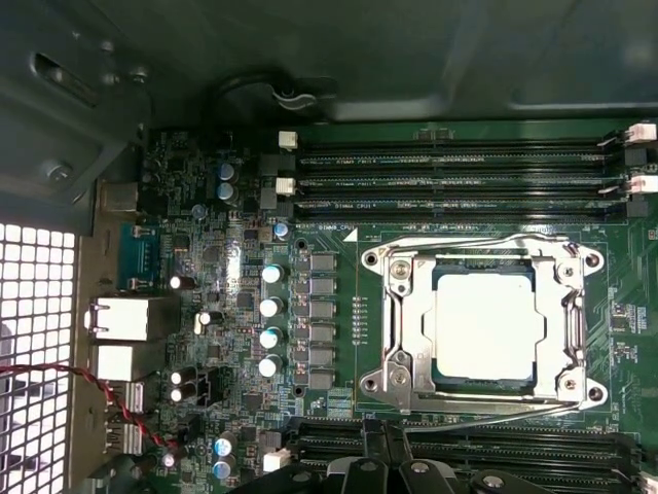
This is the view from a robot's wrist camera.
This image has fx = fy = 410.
Pick the nearer of pixel x=72, y=87 and the green board near x=238, y=310. Answer in a sentence.
Answer:
When pixel x=72, y=87 and the green board near x=238, y=310 are compared by distance to the camera, the closer is pixel x=72, y=87.
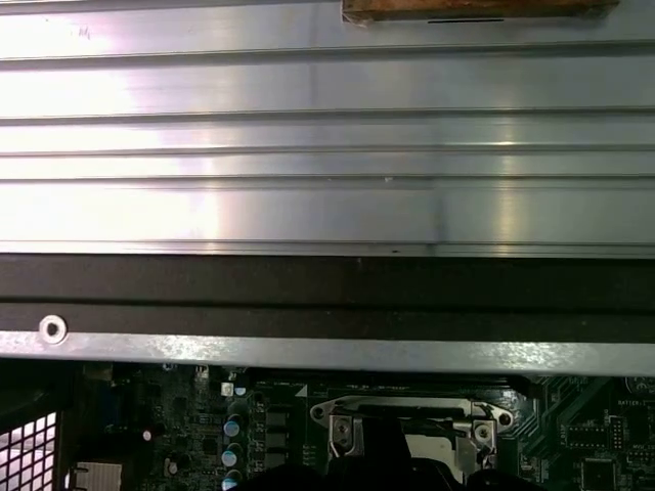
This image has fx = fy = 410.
Pick the nearer of pixel x=409, y=389 and pixel x=411, y=54. Answer in a sentence.
Answer:
When pixel x=409, y=389 and pixel x=411, y=54 are compared by distance to the camera, the closer is pixel x=409, y=389.
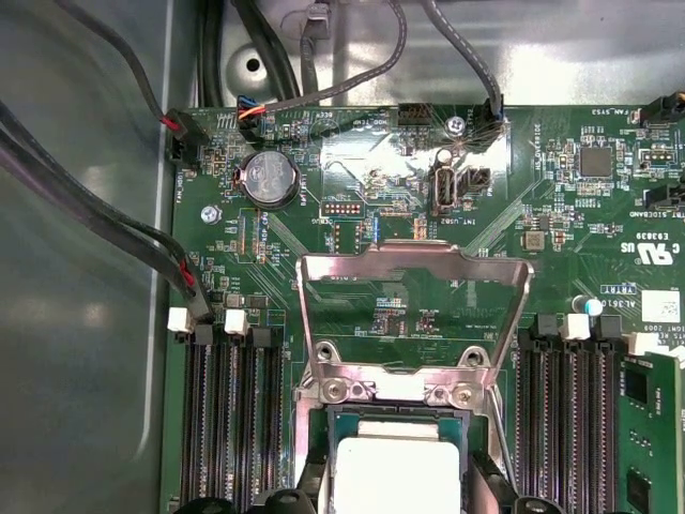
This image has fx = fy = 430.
Pick the nearer of the cpu near x=399, y=472 and pixel x=89, y=407. Answer in a sentence.
Answer:
When the cpu near x=399, y=472 and pixel x=89, y=407 are compared by distance to the camera, the closer is pixel x=89, y=407.
